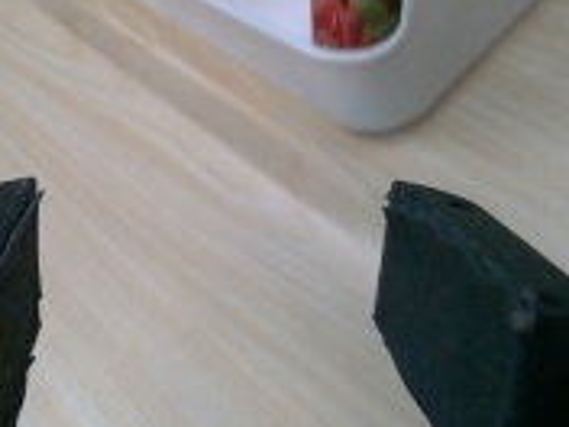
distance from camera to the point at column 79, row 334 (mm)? Maybe 235 mm.
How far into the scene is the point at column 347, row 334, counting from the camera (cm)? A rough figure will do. About 22 cm.
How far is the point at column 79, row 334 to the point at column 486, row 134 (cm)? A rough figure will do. Somewhere around 15 cm.
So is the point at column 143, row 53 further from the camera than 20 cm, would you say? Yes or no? yes
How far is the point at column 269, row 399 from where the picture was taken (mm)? The depth is 212 mm.
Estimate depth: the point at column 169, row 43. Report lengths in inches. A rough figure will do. The point at column 169, row 43 sits about 12 in away.
